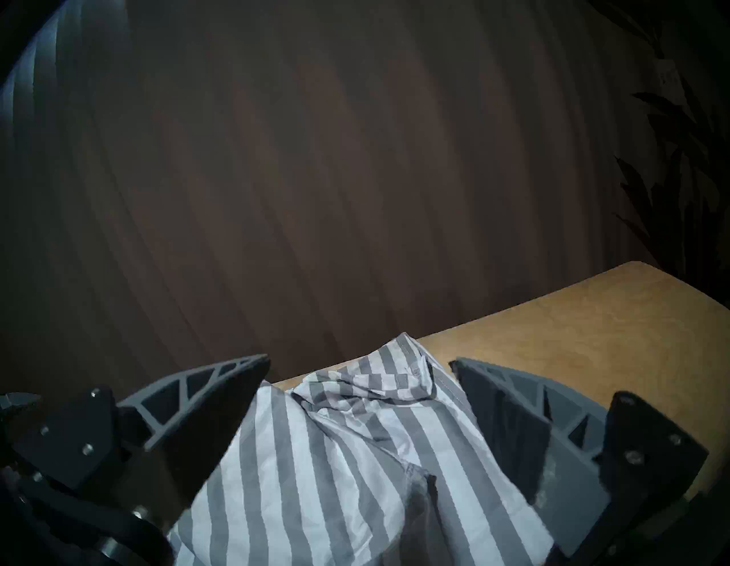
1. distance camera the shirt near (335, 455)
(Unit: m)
0.228
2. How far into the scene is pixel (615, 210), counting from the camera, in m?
0.767
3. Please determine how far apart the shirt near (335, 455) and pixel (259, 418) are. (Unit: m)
0.081
